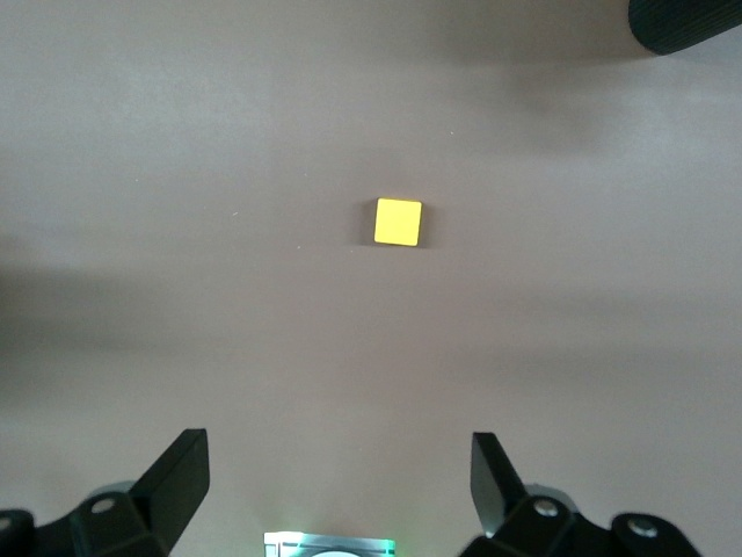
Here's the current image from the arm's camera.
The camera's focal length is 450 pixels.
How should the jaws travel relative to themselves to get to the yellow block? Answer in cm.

Right by 4.2cm; up by 9.2cm; forward by 35.6cm.

